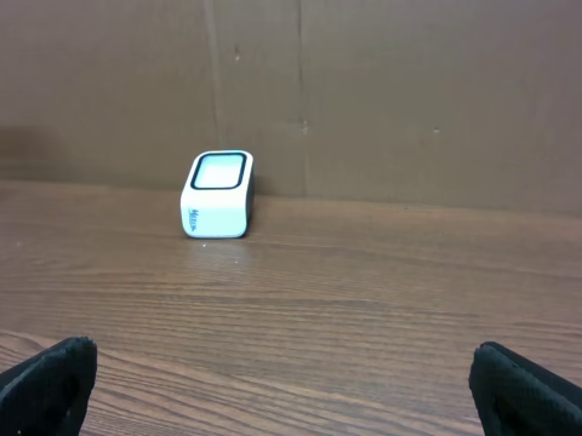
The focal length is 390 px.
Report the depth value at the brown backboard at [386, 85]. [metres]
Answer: 0.546 m
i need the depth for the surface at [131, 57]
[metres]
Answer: 0.635 m
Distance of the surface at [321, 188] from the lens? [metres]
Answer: 0.638 m
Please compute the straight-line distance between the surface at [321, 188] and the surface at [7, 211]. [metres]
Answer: 0.533 m
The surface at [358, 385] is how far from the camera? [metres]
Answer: 0.310 m
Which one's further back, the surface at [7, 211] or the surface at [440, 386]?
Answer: the surface at [7, 211]
